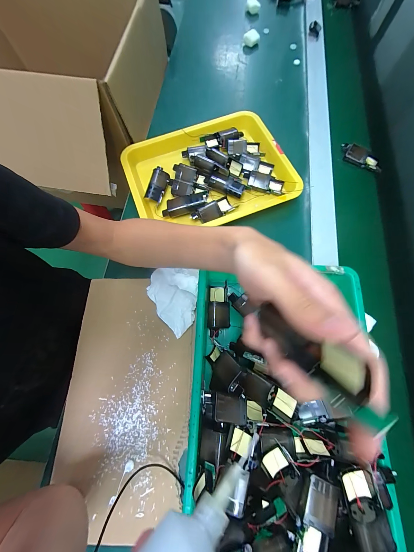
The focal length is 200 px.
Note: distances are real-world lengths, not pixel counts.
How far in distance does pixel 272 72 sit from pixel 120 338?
864mm

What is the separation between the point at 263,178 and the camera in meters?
0.432

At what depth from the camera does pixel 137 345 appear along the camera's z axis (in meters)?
0.349

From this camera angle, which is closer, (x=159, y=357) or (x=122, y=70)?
(x=159, y=357)

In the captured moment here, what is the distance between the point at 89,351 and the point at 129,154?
16.58 inches

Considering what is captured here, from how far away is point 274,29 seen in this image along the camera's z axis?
0.680m

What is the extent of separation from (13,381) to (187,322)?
22.7cm

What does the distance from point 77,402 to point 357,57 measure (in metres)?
1.499

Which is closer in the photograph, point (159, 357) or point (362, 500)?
point (362, 500)

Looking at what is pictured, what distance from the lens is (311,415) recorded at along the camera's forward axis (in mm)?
266

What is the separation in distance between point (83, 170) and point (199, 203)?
247mm

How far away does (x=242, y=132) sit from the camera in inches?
18.95

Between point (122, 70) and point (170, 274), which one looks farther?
point (122, 70)

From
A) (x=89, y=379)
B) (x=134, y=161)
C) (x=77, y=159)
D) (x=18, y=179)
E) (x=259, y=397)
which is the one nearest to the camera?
(x=18, y=179)

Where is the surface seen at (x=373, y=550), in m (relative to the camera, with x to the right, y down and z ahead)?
(0.166, 0.274, 0.203)

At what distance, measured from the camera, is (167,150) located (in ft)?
1.587

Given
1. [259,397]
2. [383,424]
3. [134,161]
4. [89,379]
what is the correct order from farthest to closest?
[134,161]
[89,379]
[259,397]
[383,424]

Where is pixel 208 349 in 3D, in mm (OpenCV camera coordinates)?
(3, 126, 349)

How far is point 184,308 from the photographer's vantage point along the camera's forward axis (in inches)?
14.08

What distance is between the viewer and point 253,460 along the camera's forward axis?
0.241 m

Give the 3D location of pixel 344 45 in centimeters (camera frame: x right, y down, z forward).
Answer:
(54.7, -91.3, 80.9)

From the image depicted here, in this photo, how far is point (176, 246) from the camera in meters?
0.250

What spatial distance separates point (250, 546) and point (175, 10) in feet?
8.163
